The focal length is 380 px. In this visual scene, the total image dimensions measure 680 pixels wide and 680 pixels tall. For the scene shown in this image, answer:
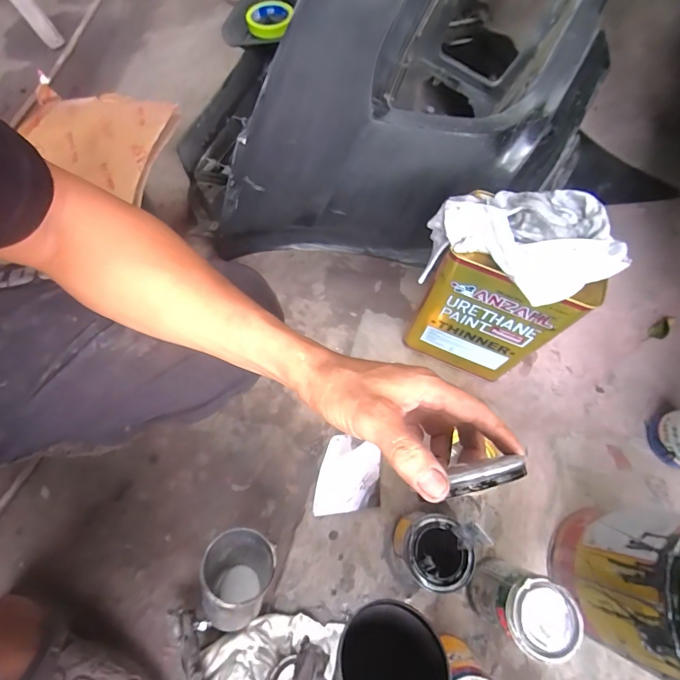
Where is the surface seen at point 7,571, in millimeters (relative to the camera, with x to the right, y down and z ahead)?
(-469, 328, 535)

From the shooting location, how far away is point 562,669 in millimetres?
465

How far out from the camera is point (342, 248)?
0.622 metres

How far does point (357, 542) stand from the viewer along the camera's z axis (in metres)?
0.520

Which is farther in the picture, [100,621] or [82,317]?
[100,621]

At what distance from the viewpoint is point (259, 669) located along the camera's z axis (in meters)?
0.454

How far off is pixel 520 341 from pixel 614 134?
0.665 m

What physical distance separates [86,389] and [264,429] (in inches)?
11.42

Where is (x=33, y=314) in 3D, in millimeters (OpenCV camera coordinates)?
(-269, -23, 332)

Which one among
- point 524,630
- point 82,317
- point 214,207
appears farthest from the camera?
point 214,207

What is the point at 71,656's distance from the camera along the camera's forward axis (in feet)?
1.458

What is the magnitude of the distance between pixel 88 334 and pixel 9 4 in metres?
1.227

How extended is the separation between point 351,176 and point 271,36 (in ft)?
1.554

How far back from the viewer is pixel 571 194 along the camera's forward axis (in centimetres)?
40.7

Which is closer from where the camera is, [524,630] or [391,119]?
[524,630]

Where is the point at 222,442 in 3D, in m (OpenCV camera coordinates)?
(-0.181, 0.158, 0.582)

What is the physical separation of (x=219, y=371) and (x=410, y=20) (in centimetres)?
45.9

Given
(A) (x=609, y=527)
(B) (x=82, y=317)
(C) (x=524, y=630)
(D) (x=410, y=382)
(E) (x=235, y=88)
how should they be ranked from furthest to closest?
(E) (x=235, y=88), (A) (x=609, y=527), (C) (x=524, y=630), (B) (x=82, y=317), (D) (x=410, y=382)

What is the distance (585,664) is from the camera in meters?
0.466

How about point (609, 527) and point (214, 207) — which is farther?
point (214, 207)

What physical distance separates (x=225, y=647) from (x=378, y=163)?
642 mm

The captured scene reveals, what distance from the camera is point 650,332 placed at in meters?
0.634

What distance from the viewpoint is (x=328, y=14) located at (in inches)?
18.67
